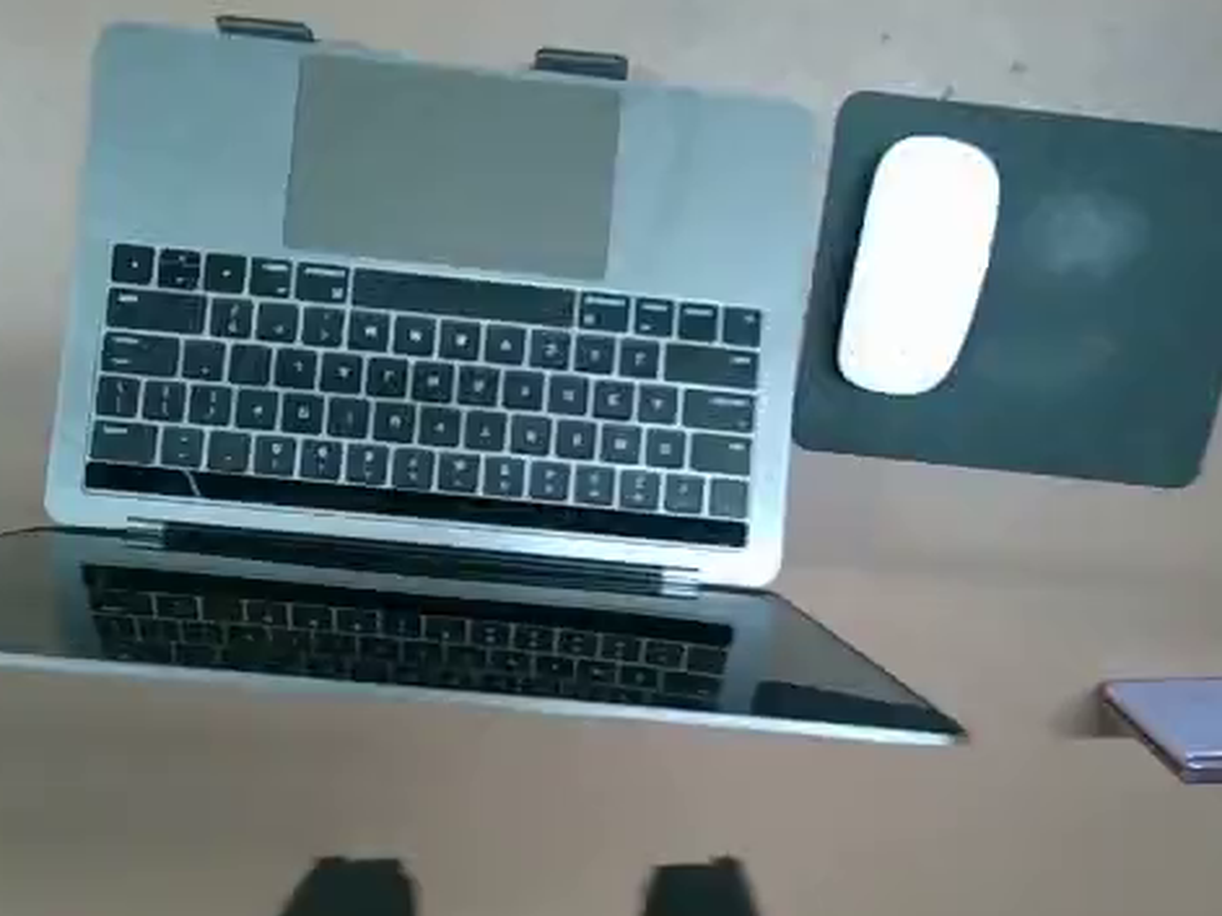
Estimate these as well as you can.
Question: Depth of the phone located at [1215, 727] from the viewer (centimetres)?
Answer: It's about 48.1 centimetres away.

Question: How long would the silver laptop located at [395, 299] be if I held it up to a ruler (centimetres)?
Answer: I make the silver laptop located at [395, 299] about 30.0 centimetres.

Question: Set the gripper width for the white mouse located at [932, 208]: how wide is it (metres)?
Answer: 0.059 metres, roughly.

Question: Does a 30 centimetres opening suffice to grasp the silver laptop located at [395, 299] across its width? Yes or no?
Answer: yes

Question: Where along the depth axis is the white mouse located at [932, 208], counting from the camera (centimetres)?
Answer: 44.2 centimetres from the camera.

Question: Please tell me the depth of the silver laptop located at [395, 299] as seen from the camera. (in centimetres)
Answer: 41.6 centimetres from the camera.

